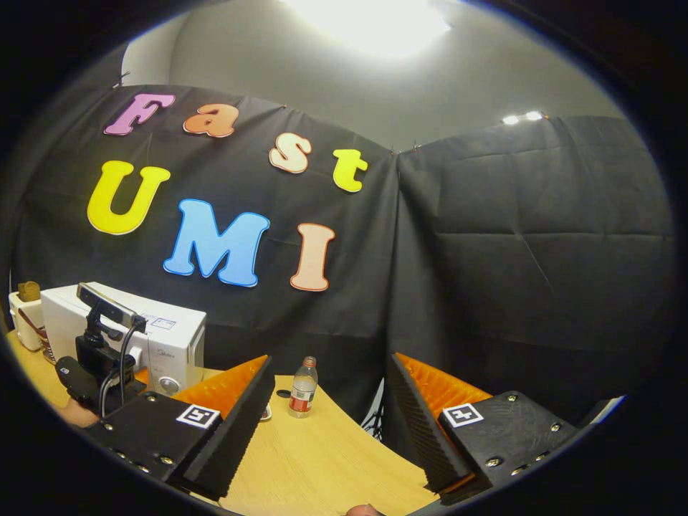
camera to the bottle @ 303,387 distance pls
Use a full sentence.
The depth of the bottle @ 303,387 is 46.3 centimetres.
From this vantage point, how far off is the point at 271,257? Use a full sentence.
The point at 271,257 has a depth from the camera of 82.7 centimetres.
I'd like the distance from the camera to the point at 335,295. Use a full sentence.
From the lens, the point at 335,295 is about 93.1 centimetres away.
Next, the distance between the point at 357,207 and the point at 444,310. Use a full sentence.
From the point at 357,207 to the point at 444,310 it is 63.3 centimetres.
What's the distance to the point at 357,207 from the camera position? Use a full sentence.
The depth of the point at 357,207 is 103.4 centimetres.
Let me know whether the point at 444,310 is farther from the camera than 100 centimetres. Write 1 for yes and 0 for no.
0
